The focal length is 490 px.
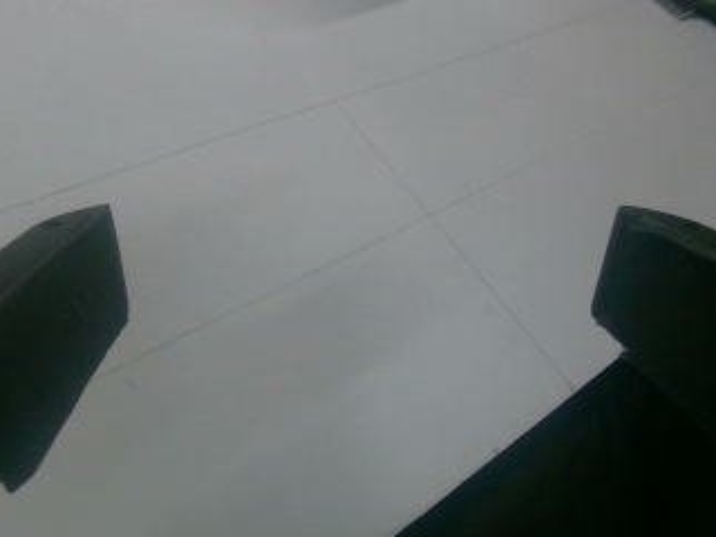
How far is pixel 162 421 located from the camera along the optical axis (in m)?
0.178

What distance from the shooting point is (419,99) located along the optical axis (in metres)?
0.301

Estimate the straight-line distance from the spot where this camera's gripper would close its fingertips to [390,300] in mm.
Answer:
121

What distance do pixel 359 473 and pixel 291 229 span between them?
11.4cm

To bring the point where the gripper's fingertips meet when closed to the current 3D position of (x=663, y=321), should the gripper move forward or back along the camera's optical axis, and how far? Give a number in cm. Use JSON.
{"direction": "back", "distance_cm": 2.9}

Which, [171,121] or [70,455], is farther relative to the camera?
[171,121]

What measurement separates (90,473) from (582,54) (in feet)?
1.299

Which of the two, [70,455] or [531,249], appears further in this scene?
[531,249]

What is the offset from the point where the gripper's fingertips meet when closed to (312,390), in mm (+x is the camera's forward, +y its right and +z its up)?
(90, -17, -54)

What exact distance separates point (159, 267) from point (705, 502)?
0.251 meters

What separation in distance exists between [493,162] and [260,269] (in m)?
0.153

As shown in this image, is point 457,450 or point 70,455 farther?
point 457,450

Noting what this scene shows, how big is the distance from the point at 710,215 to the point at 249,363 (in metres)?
0.285

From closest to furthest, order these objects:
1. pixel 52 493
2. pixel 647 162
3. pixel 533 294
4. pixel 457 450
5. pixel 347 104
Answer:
pixel 52 493, pixel 457 450, pixel 533 294, pixel 347 104, pixel 647 162

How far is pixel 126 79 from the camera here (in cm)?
26.2

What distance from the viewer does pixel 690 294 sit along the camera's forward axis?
73 mm

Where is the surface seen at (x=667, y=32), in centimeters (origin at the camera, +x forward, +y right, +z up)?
(40.1, 24.7, 18.9)

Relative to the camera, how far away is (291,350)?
204 millimetres

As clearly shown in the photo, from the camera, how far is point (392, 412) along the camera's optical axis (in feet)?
0.657

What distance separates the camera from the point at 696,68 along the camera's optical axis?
1.258 ft

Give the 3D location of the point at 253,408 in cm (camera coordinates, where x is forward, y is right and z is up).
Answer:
(18.9, -4.1, -5.5)

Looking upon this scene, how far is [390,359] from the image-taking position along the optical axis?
21.2cm

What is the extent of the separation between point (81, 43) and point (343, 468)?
10.61 inches

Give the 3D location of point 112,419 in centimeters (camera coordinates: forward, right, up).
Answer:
(17.5, -9.1, -5.6)

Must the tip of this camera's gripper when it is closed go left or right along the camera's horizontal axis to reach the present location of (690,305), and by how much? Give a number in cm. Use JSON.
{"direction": "right", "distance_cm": 5.0}

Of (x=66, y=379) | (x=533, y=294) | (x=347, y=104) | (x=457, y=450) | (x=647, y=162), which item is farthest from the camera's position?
(x=647, y=162)

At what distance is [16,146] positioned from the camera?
225 mm
